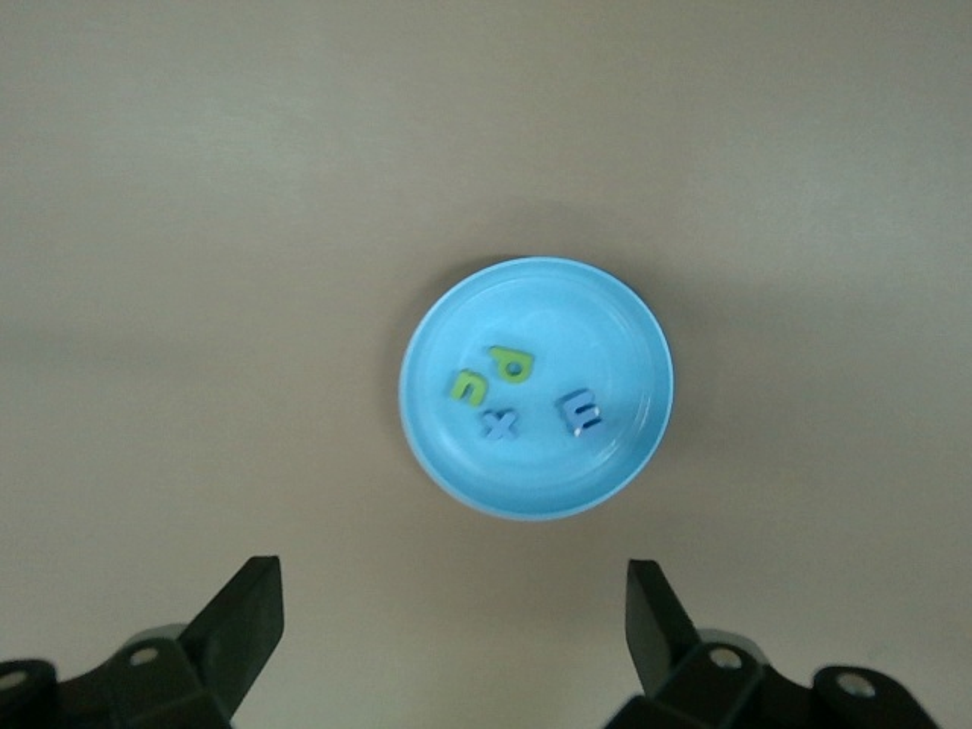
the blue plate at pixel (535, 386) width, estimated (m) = 0.200
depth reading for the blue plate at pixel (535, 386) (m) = 0.453
